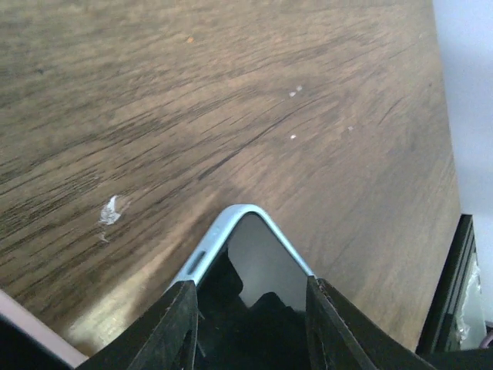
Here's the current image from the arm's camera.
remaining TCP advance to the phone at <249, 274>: 3.6 cm
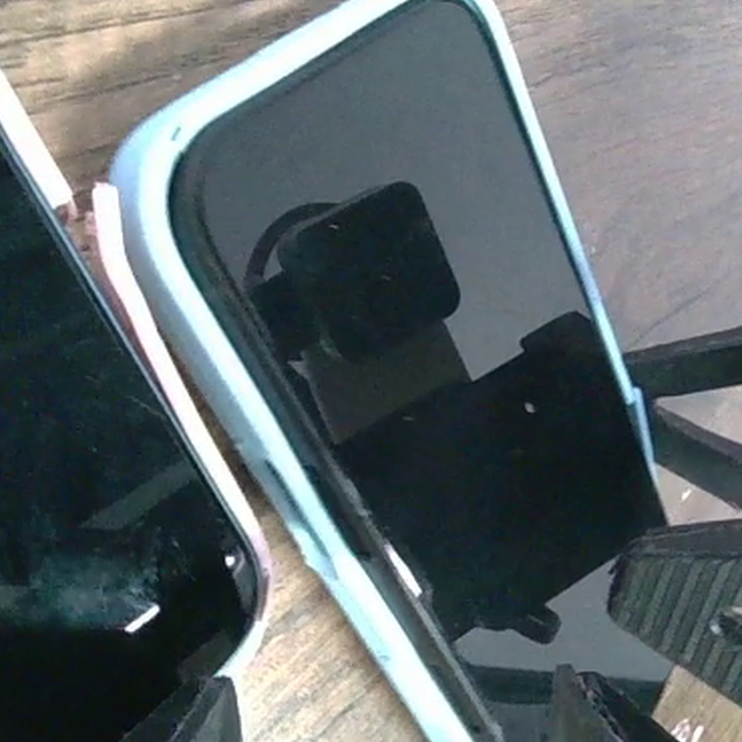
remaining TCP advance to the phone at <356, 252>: 3.6 cm
